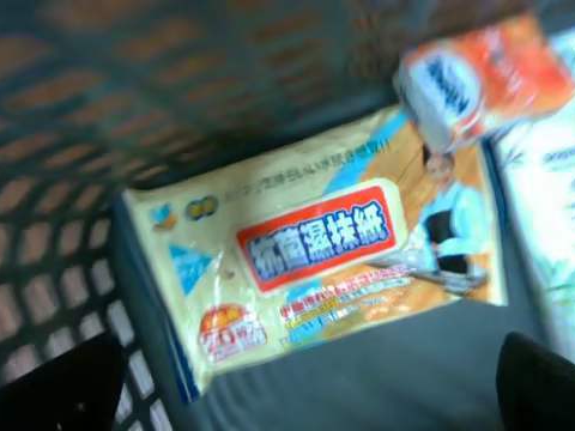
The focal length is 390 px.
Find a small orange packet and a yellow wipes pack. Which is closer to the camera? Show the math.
Small orange packet: pixel (483, 78), depth: about 19.3 cm
Yellow wipes pack: pixel (331, 237), depth: about 21.7 cm
Comparison: 19.3 < 21.7
Closer: small orange packet
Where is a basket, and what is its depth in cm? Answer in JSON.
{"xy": [94, 96], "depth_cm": 13.6}
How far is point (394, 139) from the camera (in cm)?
20.9
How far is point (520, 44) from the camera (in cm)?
19.6
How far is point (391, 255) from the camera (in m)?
0.224
